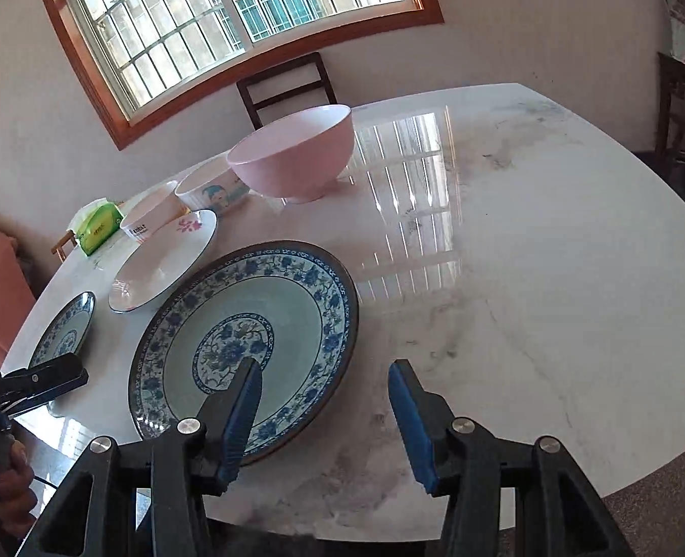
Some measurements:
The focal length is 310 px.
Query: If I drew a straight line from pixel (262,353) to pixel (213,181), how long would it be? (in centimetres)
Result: Roughly 23.8 centimetres.
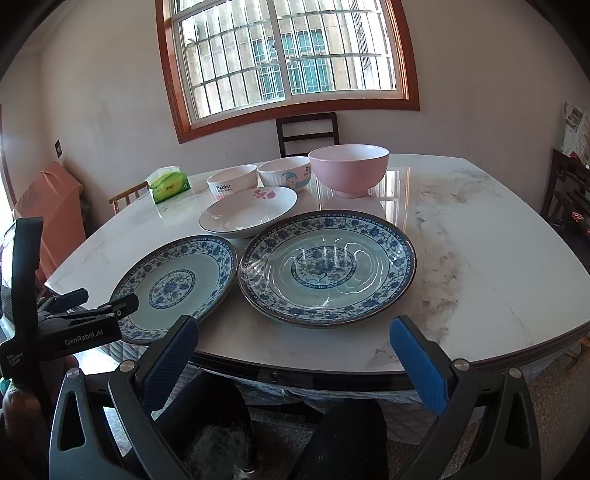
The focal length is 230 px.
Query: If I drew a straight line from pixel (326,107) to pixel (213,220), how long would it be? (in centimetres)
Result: Roughly 106.5 centimetres.
